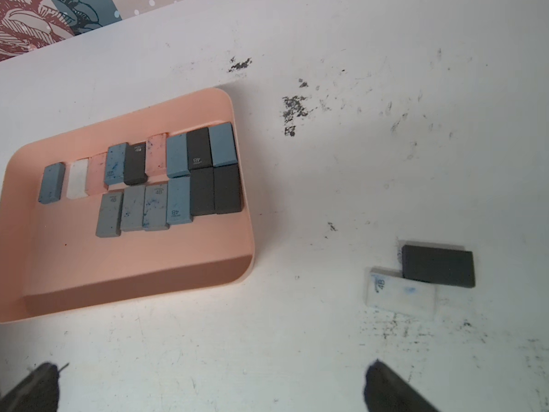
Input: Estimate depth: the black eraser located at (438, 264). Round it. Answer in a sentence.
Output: From the lens, the black eraser located at (438, 264) is about 27 cm away.
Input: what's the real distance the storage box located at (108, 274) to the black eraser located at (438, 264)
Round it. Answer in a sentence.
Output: A string stretched from the storage box located at (108, 274) to the black eraser located at (438, 264) would measure 29 cm.
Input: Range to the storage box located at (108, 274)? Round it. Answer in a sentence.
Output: Relative to the camera, the storage box located at (108, 274) sits at a depth of 29 cm.
